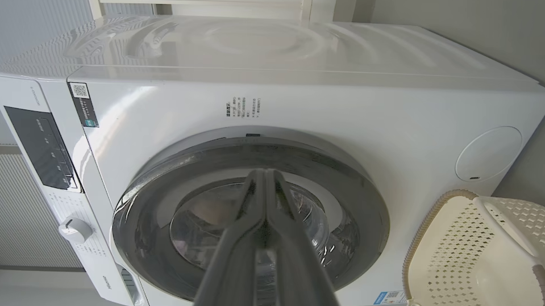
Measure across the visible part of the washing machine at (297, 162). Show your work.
True size ≈ 75.9 cm
Opposite edges: (27, 162), (512, 162)
Size in the image = 512 - 27 = 485 px
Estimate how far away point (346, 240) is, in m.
0.499
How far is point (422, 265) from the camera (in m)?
0.522
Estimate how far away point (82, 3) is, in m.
0.986
